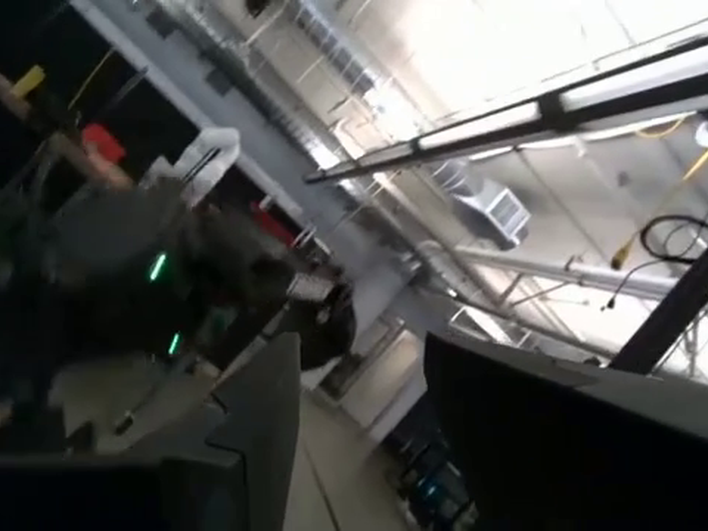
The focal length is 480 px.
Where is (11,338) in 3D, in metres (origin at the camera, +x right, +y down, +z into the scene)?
(-0.209, 0.045, 0.276)

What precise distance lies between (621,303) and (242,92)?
3.817 metres

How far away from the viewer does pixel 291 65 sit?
4155 mm

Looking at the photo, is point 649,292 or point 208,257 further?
point 649,292

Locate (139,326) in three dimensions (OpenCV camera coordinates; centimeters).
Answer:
(-14.7, 4.2, 31.7)

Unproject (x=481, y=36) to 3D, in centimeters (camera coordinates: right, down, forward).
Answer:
(76.3, -138.0, 291.9)

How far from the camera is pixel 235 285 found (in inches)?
13.66

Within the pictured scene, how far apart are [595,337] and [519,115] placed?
9.795 feet

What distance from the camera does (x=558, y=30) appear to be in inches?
100.42

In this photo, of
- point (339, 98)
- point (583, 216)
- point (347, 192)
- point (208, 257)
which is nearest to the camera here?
point (208, 257)

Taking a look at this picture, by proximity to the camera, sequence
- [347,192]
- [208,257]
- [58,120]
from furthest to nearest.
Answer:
[347,192] → [58,120] → [208,257]

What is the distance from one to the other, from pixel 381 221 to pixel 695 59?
383.9 centimetres

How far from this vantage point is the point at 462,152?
260.7 centimetres

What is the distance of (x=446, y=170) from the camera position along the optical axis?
392.4 centimetres

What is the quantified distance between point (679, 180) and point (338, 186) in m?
3.029

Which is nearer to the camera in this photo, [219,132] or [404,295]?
[219,132]

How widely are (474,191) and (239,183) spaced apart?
2.155m

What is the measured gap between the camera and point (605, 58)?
98.99 inches

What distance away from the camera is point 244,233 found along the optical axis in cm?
37.9

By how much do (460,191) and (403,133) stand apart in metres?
0.664

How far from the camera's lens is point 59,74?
12.307 feet

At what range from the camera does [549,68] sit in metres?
2.769

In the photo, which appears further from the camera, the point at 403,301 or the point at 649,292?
the point at 403,301
